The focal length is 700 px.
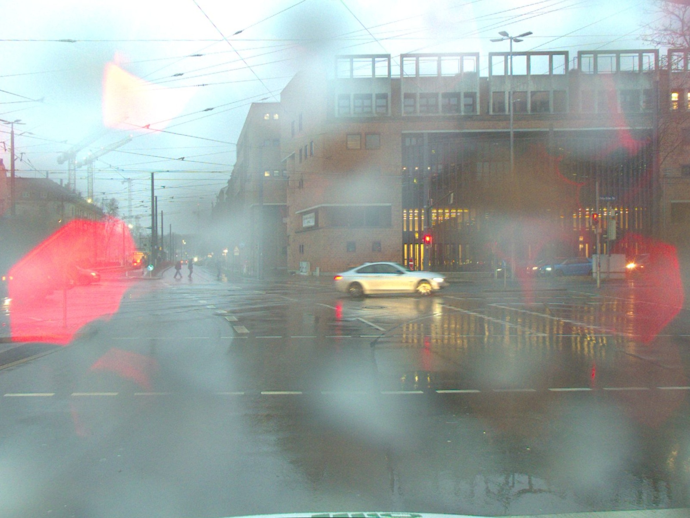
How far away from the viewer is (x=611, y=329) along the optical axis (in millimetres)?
16097

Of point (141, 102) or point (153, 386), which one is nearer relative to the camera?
point (153, 386)

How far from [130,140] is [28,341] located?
4710 millimetres

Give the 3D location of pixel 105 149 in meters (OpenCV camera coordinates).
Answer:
(-3.80, -1.65, 10.94)

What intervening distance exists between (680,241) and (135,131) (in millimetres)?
65037

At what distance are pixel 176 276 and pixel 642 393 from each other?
60.8m

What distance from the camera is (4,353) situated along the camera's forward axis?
34.5ft

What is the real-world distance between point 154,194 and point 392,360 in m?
48.9

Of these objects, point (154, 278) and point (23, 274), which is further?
point (154, 278)

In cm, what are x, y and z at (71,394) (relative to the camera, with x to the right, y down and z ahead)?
(-301, 142, 761)

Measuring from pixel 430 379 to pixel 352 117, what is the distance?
59915 millimetres

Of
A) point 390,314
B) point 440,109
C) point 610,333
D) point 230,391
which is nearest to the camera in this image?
point 230,391

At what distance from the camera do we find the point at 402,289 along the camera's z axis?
2795cm

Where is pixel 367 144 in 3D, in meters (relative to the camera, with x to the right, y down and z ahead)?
(2.13, -10.46, 66.81)

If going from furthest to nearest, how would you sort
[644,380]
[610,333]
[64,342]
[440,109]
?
1. [440,109]
2. [610,333]
3. [64,342]
4. [644,380]

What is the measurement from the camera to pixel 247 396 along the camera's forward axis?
7.66 m

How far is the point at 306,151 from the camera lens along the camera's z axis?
7360cm

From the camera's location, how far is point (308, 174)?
2843 inches

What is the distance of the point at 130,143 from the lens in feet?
36.6

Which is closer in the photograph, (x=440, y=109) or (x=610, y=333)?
(x=610, y=333)

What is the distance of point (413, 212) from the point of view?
66.7 meters

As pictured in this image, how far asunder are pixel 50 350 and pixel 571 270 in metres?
41.4

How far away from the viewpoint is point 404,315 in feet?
91.6
